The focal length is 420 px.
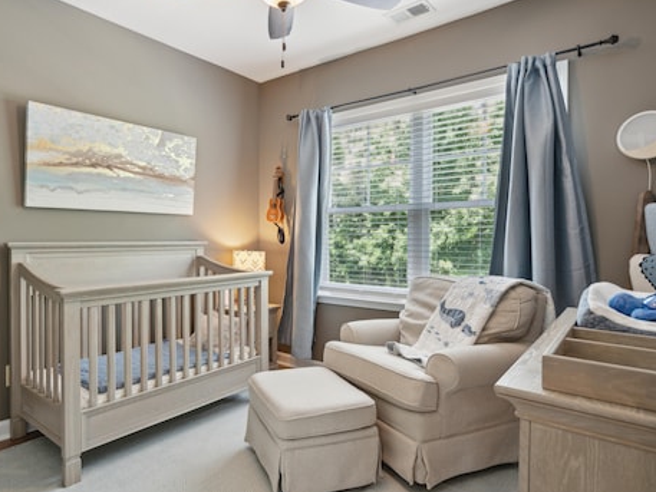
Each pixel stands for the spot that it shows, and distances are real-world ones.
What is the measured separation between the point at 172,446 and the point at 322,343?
1567mm

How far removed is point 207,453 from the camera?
81.6 inches

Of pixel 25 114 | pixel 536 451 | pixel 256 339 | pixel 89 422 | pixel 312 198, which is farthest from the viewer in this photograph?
pixel 312 198

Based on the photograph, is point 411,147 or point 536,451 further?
point 411,147

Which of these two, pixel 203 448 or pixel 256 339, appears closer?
pixel 203 448

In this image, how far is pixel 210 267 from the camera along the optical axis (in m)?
3.12

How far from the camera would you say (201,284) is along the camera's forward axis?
7.81ft

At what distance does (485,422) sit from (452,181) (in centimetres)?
159

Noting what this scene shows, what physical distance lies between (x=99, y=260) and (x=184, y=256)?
2.23 feet

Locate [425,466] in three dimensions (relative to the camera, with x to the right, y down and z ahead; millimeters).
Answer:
(399, 930, 1827)

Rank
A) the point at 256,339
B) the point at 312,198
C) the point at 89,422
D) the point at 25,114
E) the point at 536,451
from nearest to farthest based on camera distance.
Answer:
the point at 536,451
the point at 89,422
the point at 25,114
the point at 256,339
the point at 312,198

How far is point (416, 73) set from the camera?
3.05 m

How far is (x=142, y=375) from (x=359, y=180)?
2153mm

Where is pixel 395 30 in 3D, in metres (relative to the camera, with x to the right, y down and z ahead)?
(0.45, -1.50, 3.00)

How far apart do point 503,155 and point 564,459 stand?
216cm

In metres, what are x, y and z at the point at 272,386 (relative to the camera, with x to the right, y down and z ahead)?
(-0.27, 0.66, 1.95)

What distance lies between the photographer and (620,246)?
2412 millimetres

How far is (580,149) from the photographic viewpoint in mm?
2501

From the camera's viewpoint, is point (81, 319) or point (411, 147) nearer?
point (81, 319)

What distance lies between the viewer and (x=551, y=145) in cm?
246

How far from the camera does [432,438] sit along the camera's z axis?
6.06 ft

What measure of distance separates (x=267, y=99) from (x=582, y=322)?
10.8 ft

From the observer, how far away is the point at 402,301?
3110mm
